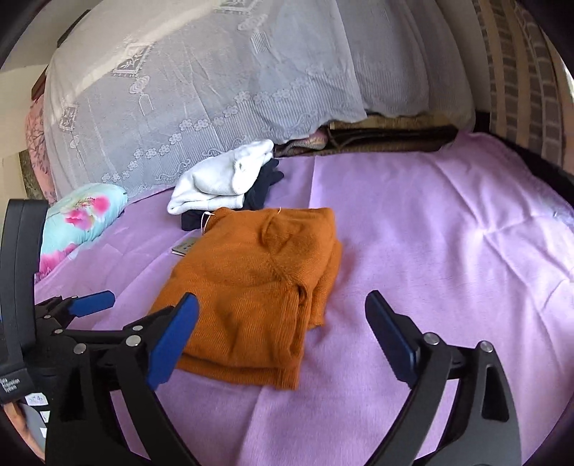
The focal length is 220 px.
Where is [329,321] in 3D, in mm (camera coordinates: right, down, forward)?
(39, 74, 175)

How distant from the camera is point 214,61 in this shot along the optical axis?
505 mm

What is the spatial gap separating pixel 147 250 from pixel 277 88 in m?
0.529

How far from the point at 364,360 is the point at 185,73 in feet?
2.706

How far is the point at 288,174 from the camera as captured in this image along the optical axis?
0.480 m

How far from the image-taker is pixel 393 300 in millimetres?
173

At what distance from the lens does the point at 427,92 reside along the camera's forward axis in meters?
0.471

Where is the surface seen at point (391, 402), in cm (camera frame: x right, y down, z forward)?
(7.0, 11.2, 10.1)

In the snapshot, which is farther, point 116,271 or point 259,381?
point 116,271

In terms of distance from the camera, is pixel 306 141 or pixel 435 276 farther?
pixel 306 141

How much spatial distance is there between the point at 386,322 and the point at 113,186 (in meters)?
0.855

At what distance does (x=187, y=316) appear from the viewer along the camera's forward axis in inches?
3.82

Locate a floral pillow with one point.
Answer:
[79, 218]

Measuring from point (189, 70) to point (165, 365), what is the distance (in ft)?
2.568

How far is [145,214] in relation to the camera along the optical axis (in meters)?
0.515

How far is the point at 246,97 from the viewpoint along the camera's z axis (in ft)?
1.831

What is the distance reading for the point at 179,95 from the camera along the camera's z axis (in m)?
0.565

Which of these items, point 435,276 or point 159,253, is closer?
point 435,276
